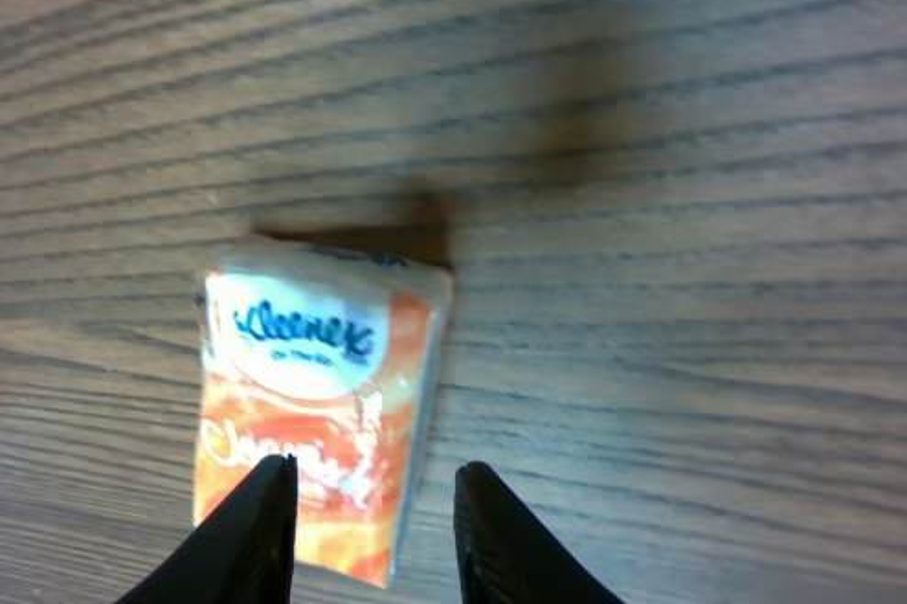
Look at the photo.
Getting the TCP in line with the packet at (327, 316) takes 9 millimeters to the left and 16 millimeters up.
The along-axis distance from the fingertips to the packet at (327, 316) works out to 28 millimeters.
